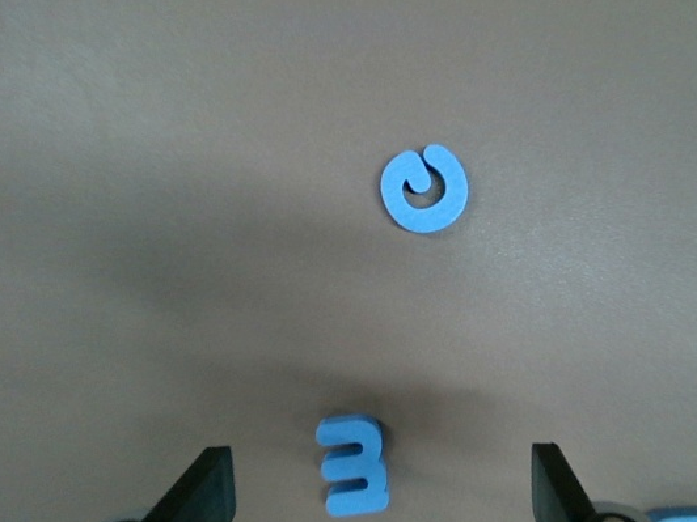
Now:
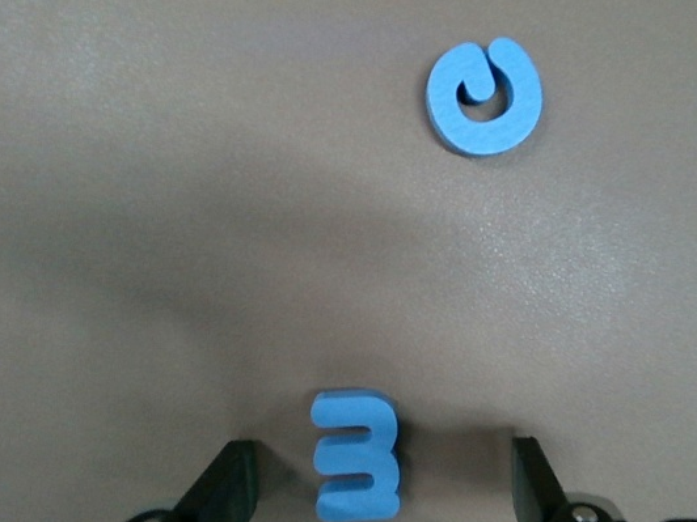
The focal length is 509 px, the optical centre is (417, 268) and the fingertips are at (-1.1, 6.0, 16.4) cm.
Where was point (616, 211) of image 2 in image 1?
[535, 267]
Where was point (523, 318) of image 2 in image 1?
[472, 341]
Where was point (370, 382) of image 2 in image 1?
[358, 405]
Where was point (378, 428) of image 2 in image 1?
[367, 443]
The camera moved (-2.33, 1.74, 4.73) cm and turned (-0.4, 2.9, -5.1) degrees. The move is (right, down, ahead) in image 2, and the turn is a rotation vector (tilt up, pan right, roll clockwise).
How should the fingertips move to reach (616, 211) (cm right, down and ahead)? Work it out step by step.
In image 1: (535, 267)
Lens distortion: small
Corrected for the turn = (535, 267) rotated by (0.4, -2.9, 5.1) degrees = (508, 273)
Disparity in x = 508 − 616 = -108 px
Pixels from centre = 508 − 417 = 91 px
Depth = (focal length × move right − pixels from centre × move ahead) / disparity = (509 × (-2.33) − 91 × 4.73) / (-108) = (-1185.97 − 430.43) / (-108) = -1616.4 / (-108) = 15.0 cm
Right of the camera = (x − centre x) × depth / focal length = (616 − 417) × 15.0 / 509 = 5.9 cm
Down from the camera = (y − centre y) × depth / focal length = (211 − 268) × 15.0 / 509 = -1.7 cm
Offset = (right, down, depth) − fingertips = (5.9, -1.7, 15.0) − (-1.1, 6.0, 16.4) = (7.0, -7.7, -1.4) cm
Between the fingers? no
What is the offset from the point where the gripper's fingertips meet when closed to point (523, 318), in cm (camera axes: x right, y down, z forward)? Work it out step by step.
In image 1: (472, 341)
Lens distortion: small
Corrected for the turn = (472, 341) rotated by (0.4, -2.9, 5.1) degrees = (440, 341)
Disparity in x = 440 − 523 = -83 px
Pixels from centre = 440 − 417 = 23 px
Depth = (focal length × move right − pixels from centre × move ahead) / disparity = (509 × (-2.33) − 23 × 4.73) / (-83) = (-1185.97 − 108.79) / (-83) = -1294.76 / (-83) = 15.6 cm
Right of the camera = (x − centre x) × depth / focal length = (523 − 417) × 15.6 / 509 = 3.2 cm
Down from the camera = (y − centre y) × depth / focal length = (318 − 268) × 15.6 / 509 = 1.5 cm
Offset = (right, down, depth) − fingertips = (3.2, 1.5, 15.6) − (-1.1, 6.0, 16.4) = (4.3, -4.5, -0.8) cm
Between the fingers? no
